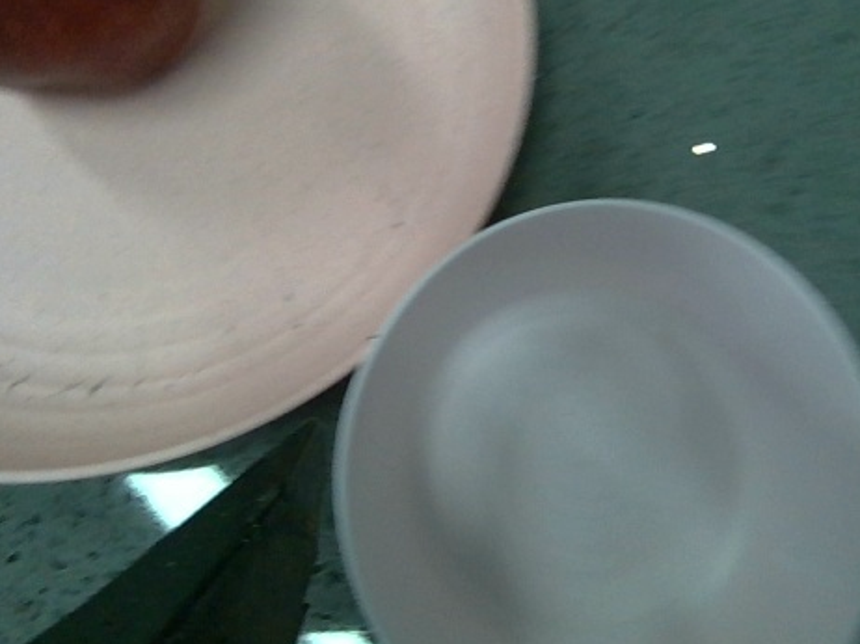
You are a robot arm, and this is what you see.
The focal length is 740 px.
The distance between the camera and the plate located at <162, 263> comes out to 20.4 cm.
For the fingers to line up with the plate located at <162, 263>, the hand should shift 10.7 cm left.
